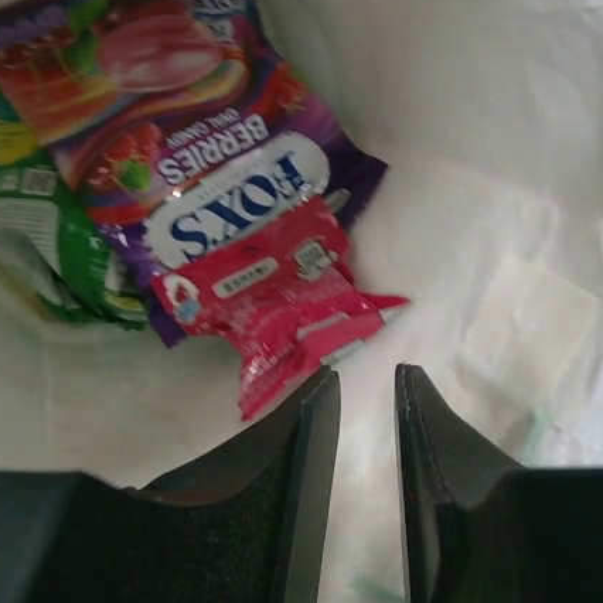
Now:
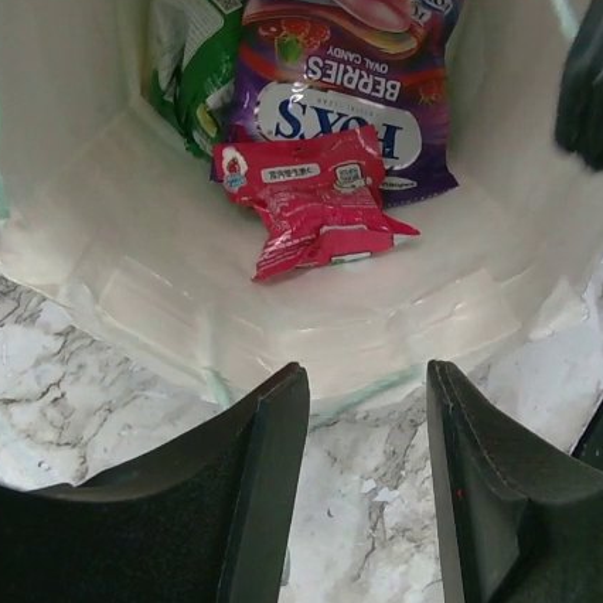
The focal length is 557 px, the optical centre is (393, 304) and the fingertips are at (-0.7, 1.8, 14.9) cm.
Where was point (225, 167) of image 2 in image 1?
[172, 298]
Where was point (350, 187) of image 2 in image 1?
[315, 270]
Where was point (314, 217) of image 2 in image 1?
[284, 325]
